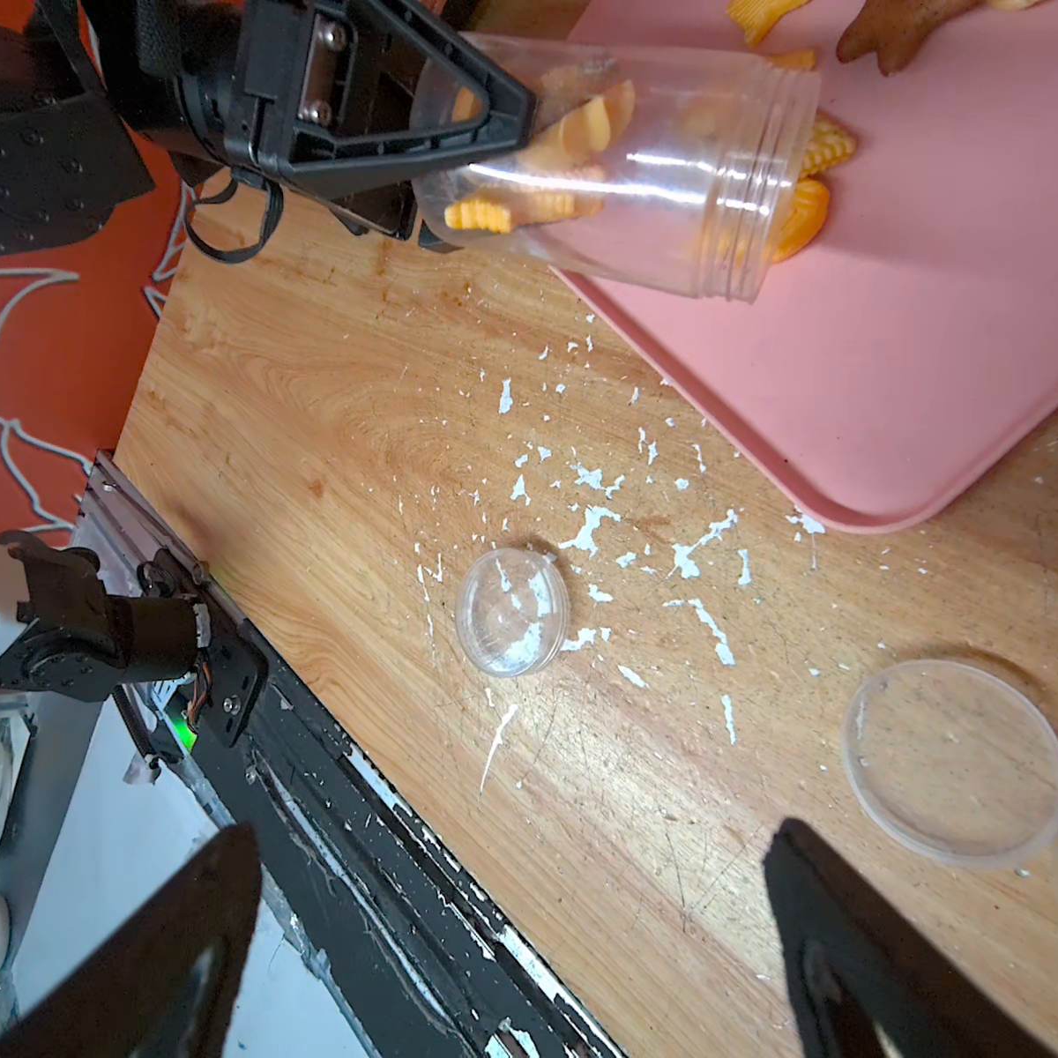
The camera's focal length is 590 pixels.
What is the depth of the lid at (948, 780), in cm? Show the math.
Actual span ≈ 6.6 cm
Edge pixels: (917, 851), (994, 676)
Span in the image = √((994 - 917)² + (851 - 676)²) = 191 px
Depth = focal length × actual span / span in the image = 590 × 6.6 / 191 = 20.4 cm
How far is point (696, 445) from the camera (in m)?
0.285
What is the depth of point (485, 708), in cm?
33.3
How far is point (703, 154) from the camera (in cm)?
17.6
